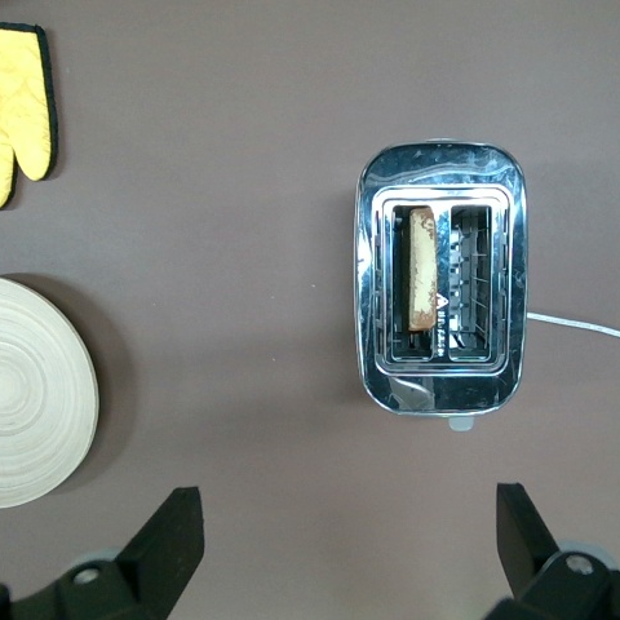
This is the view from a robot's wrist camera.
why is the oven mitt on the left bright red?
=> it's actually yellow with a dark edge, not red.
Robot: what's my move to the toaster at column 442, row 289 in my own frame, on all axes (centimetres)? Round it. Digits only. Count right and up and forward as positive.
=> +7, +5, +29
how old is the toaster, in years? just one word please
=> unknown
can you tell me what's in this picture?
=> a shiny metal toaster with a slice of bread in one slot sits on a grey-brown surface, with part of a yellow mitt and a round white ridged object on the left and two black gripper fingers at the bottom.
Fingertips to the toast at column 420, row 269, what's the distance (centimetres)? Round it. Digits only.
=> 27
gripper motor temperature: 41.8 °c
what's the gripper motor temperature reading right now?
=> the gripper motor temperature is 41.8 °c.
